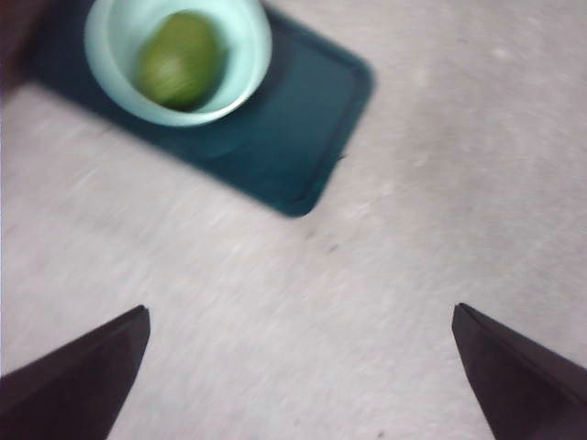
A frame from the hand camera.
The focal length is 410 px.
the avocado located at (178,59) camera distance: 0.309 metres
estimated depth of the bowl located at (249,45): 0.327 metres
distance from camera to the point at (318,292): 0.362 metres
